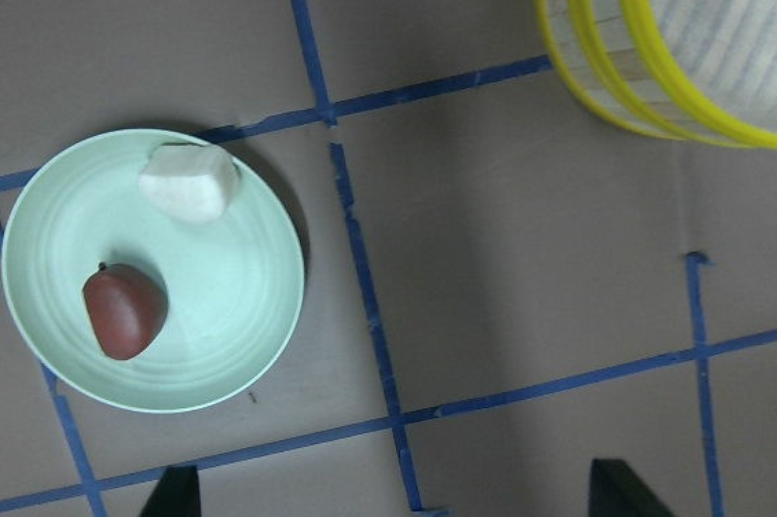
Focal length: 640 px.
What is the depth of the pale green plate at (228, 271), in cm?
42.0
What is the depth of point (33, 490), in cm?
48.7
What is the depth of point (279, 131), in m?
0.436
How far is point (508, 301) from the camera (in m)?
0.473
